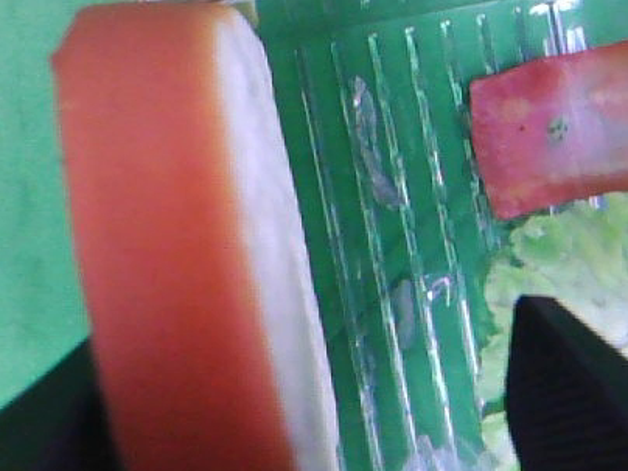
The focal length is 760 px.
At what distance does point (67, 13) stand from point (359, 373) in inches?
5.16

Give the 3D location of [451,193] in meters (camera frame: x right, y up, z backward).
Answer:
(0.041, 0.012, -0.226)

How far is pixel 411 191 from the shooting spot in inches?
8.86

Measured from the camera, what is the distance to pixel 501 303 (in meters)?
0.23

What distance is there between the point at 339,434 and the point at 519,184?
0.09 metres

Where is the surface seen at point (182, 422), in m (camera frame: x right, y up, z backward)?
(-0.012, -0.017, -0.075)

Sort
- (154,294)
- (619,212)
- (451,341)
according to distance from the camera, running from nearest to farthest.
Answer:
(154,294) → (619,212) → (451,341)

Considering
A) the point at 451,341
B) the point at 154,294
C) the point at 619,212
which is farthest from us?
the point at 451,341

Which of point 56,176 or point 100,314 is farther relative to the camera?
point 56,176

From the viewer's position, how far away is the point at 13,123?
0.687 ft

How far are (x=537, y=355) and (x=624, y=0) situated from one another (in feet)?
0.49

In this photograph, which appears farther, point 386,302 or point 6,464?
point 386,302

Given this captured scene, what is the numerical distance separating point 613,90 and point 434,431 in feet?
0.36

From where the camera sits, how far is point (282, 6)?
0.695 feet

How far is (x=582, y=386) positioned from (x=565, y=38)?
16.0cm

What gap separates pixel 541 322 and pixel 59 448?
63mm

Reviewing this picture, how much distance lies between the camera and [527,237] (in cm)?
22.8

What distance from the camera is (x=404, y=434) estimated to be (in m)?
0.23

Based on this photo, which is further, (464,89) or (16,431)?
(464,89)

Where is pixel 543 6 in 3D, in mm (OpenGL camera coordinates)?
(69, 69, -224)

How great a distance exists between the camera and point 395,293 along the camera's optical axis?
0.23m

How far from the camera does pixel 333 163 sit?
0.726 ft

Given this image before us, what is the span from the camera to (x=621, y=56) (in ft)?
0.69
